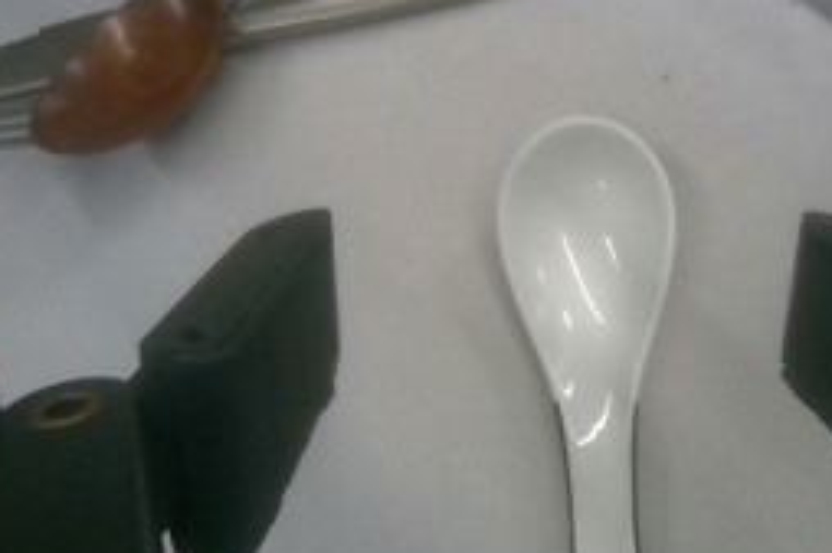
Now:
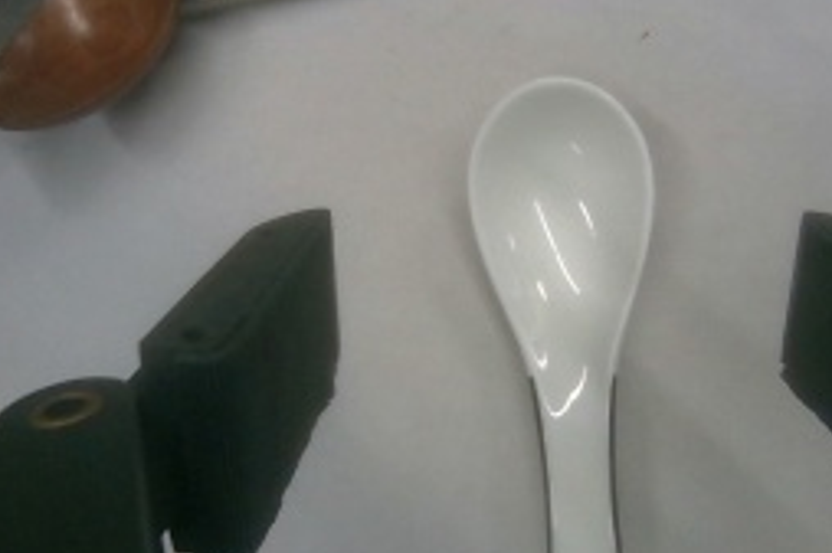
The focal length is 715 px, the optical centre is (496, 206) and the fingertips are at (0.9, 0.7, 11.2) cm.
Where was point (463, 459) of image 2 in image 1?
[489, 483]
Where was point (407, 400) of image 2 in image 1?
[434, 424]
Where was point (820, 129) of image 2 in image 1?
out of view
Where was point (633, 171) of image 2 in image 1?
[656, 207]
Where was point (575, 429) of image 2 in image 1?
[599, 456]
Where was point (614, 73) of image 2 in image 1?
[636, 113]
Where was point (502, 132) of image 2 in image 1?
[531, 168]
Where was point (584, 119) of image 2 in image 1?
[609, 156]
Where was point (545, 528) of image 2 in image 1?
out of view
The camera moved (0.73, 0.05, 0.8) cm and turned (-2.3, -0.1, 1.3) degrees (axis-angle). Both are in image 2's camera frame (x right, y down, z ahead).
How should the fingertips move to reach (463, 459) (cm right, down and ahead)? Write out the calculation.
In image 1: (489, 483)
Lens distortion: small
With the camera's turn undone = (489, 483) rotated by (2.3, 0.1, -1.3) degrees = (496, 451)
Disparity in x = 496 - 463 = 33 px
Pixels from centre = 496 - 496 = 0 px
Depth = (focal length * move right - pixels from centre * move ahead) / disparity = (715 * 0.73 - 0 * 0.8) / 33 = (521.95 - 0) / 33 = 521.95 / 33 = 15.8 cm
Right of the camera = (x - centre x) * depth / focal length = (463 - 496) * 15.8 / 715 = -0.7 cm
Down from the camera = (y - centre y) * depth / focal length = (459 - 206) * 15.8 / 715 = 5.6 cm
From the fingertips = (right, down, depth) - fingertips = (-0.7, 5.6, 15.8) - (0.9, 0.7, 11.2) = (-1.6, 4.9, 4.6) cm
Between the fingers? no
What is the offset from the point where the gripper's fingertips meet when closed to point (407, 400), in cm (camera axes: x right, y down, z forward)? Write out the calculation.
In image 1: (434, 424)
Lens distortion: small
With the camera's turn undone = (434, 424) rotated by (2.3, 0.1, -1.3) degrees = (441, 394)
Disparity in x = 441 - 407 = 34 px
Pixels from centre = 441 - 496 = -55 px
Depth = (focal length * move right - pixels from centre * move ahead) / disparity = (715 * 0.73 - (-55) * 0.8) / 34 = (521.95 - (-44)) / 34 = 565.95 / 34 = 16.6 cm
Right of the camera = (x - centre x) * depth / focal length = (407 - 496) * 16.6 / 715 = -2.1 cm
Down from the camera = (y - centre y) * depth / focal length = (400 - 206) * 16.6 / 715 = 4.5 cm
From the fingertips = (right, down, depth) - fingertips = (-2.1, 4.5, 16.6) - (0.9, 0.7, 11.2) = (-3.0, 3.8, 5.4) cm
Between the fingers? no
